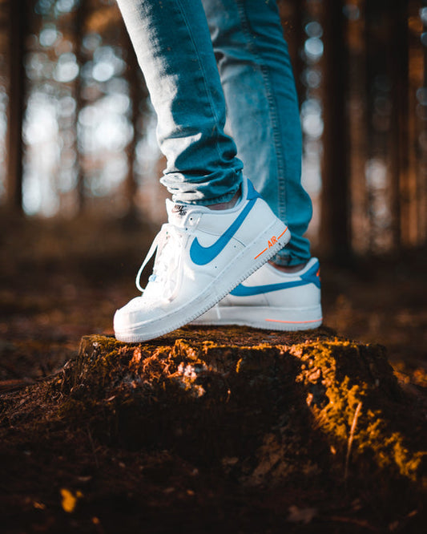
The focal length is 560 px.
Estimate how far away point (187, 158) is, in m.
0.731
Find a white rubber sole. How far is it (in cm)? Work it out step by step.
Position in the image: (214, 288)
Endpoints: (129, 342), (289, 232)
Size in the image = √((289 − 129)² + (342 − 232)²) = 194 px
Actual size ≈ 26.9 cm
Distance from the camera = focal length × actual size / size in the image = 560 × 26.9 / 194 = 77.6 cm
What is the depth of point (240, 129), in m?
0.875
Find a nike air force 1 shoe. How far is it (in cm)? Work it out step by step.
Position in the image: (200, 263)
Endpoints: (115, 335), (267, 205)
Size in the image = √((267 − 115)² + (335 − 205)²) = 200 px
Actual size ≈ 27.6 cm
Distance from the camera = focal length × actual size / size in the image = 560 × 27.6 / 200 = 77.3 cm
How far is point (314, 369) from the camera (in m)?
0.662
